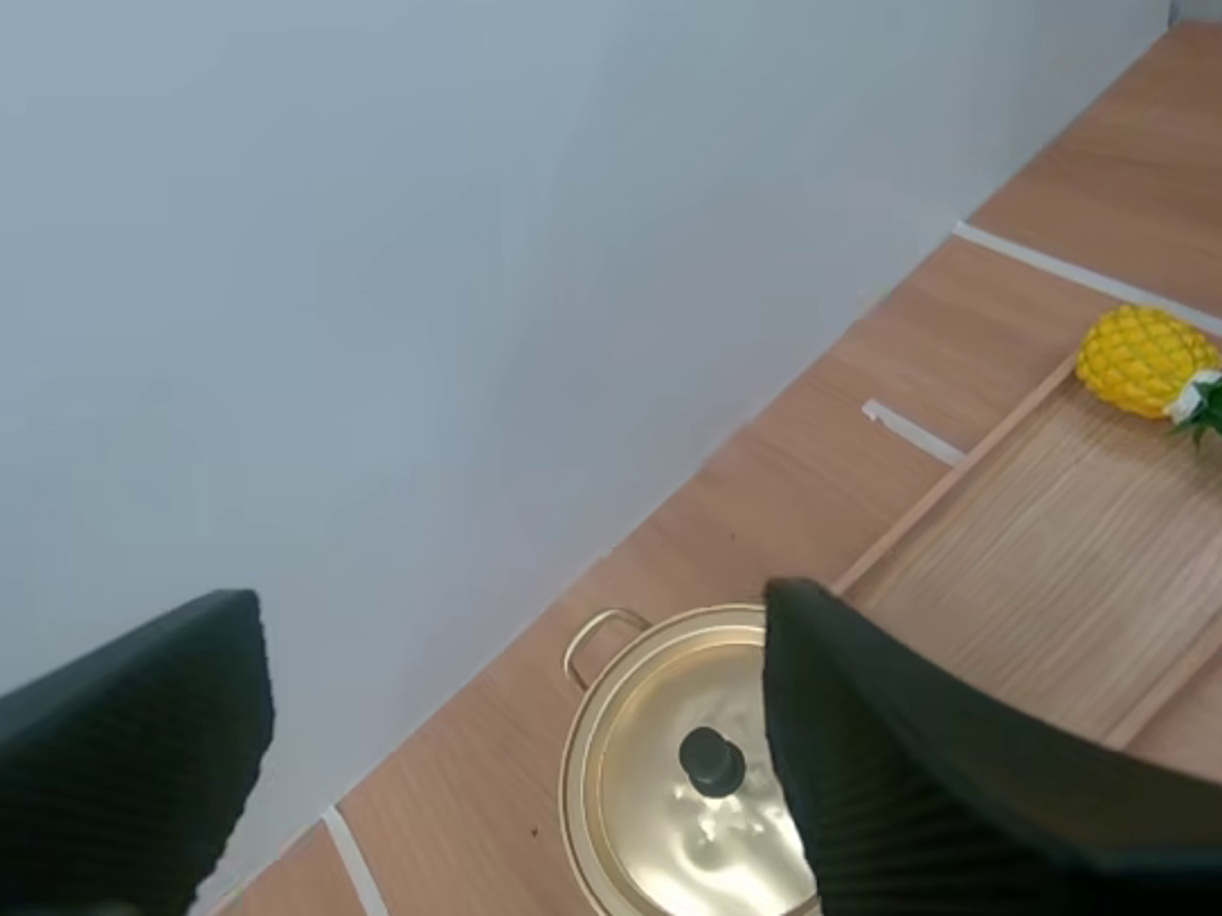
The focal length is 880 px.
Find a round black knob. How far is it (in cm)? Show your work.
Pixel: (716, 766)
Endpoints: (685, 737), (737, 789)
Apparent span = √((737 − 685)² + (789 − 737)²) = 74 px
True span ≈ 3.4 cm
Depth = focal length × true span ÷ apparent span = 880 × 3.4 ÷ 74 = 40.4 cm
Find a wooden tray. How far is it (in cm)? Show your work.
Pixel: (1085, 561)
Endpoints: (987, 439), (1208, 660)
Apparent span = √((1208 − 987)² + (660 − 439)²) = 313 px
True span ≈ 16.2 cm
Depth = focal length × true span ÷ apparent span = 880 × 16.2 ÷ 313 = 45.5 cm
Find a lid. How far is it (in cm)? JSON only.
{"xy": [680, 838], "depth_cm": 40.8}
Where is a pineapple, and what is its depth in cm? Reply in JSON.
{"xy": [1146, 361], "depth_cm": 46.9}
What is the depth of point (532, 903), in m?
0.489
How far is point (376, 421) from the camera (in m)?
0.453
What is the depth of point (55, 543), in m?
0.386
